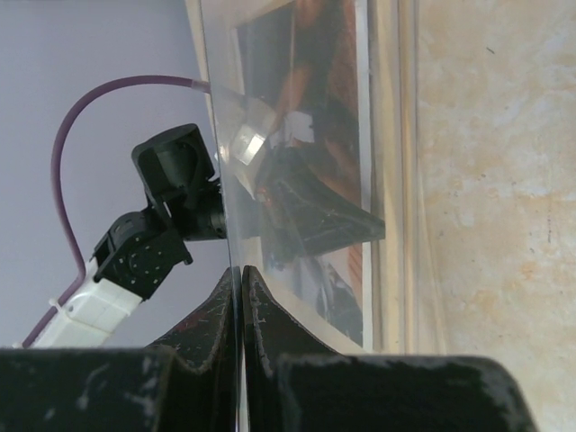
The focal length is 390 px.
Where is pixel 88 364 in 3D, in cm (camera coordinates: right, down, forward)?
(-1.7, 1.2, 3.1)

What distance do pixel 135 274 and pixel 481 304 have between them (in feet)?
0.986

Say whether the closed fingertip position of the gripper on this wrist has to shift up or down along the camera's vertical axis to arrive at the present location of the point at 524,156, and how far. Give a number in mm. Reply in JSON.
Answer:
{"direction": "up", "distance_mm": 61}

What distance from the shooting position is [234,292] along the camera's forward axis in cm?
11.1

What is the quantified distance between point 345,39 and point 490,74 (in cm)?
15.2

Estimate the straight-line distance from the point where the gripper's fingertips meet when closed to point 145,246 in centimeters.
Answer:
23.5

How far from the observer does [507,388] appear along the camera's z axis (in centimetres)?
3.3

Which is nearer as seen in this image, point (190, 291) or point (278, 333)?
point (278, 333)

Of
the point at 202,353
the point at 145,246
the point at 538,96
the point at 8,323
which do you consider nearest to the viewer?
the point at 202,353

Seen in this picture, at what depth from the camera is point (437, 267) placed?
0.353 meters

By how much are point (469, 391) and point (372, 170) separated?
0.372 m

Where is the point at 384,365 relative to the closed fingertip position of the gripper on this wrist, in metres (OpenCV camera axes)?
(0.026, -0.009, -0.114)

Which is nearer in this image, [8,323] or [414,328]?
[414,328]

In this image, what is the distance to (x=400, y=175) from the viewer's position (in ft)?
1.204

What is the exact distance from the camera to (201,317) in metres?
0.091

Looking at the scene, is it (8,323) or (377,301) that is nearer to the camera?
(377,301)

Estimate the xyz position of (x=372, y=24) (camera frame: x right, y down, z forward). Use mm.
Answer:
(74, -170, 353)

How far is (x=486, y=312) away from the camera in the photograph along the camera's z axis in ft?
1.052

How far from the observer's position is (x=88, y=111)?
2.339ft

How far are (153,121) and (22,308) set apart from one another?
429 millimetres

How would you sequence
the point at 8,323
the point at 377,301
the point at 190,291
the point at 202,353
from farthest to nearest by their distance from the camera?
1. the point at 190,291
2. the point at 8,323
3. the point at 377,301
4. the point at 202,353

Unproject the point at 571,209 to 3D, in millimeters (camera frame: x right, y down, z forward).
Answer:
(172, -4, 252)

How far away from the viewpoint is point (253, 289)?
113 mm

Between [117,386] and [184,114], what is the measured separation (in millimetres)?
823

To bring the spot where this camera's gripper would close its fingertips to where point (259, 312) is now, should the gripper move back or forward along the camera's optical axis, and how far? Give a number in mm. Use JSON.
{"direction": "back", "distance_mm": 52}

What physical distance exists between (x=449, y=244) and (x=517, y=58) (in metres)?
0.146

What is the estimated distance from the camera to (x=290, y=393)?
0.107 ft
